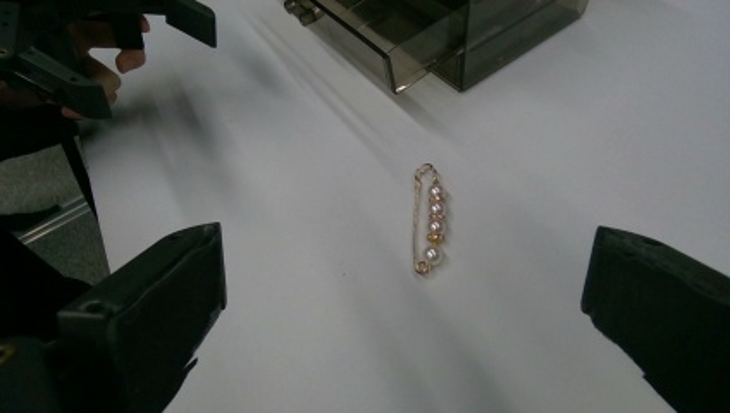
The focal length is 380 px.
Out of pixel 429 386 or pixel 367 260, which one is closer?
pixel 429 386

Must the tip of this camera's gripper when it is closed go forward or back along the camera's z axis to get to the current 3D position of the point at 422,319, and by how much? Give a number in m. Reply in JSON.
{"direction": "forward", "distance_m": 0.091}

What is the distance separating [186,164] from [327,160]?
11.7cm

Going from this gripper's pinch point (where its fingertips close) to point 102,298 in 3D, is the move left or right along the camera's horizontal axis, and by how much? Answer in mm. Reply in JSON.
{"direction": "left", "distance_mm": 44}

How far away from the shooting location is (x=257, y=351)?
0.21 m

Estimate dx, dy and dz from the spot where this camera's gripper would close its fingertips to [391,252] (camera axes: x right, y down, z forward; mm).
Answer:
(8, 21, 115)

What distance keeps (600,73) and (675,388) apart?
0.877 ft

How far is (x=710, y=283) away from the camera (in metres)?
0.07

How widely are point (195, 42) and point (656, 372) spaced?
44.2 cm

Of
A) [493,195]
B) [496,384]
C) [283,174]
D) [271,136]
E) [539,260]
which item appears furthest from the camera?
[271,136]

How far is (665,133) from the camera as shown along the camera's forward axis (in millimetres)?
235

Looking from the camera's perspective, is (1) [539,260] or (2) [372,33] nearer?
(1) [539,260]

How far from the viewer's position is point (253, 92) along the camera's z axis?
32.9 centimetres

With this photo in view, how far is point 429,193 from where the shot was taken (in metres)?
0.24

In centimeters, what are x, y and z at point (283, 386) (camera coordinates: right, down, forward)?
(-4.3, 9.6, 19.8)

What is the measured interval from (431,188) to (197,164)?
0.607 ft

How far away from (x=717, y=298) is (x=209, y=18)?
0.958ft

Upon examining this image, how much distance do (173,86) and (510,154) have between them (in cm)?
30.8

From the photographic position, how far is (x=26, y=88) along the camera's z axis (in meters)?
0.20

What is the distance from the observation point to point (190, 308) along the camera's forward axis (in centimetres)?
6.4

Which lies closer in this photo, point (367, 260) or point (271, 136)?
point (367, 260)

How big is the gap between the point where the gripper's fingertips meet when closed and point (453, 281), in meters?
0.11

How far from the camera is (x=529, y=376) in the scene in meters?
0.18

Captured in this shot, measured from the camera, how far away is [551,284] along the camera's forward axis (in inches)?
7.87

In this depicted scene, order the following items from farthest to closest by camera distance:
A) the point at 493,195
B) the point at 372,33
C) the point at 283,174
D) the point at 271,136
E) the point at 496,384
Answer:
the point at 372,33 > the point at 271,136 > the point at 283,174 > the point at 493,195 > the point at 496,384

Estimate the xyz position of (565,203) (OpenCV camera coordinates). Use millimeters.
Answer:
(120, -1, 222)

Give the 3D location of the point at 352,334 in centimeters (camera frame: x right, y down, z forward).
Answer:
(-0.7, 7.1, 20.5)
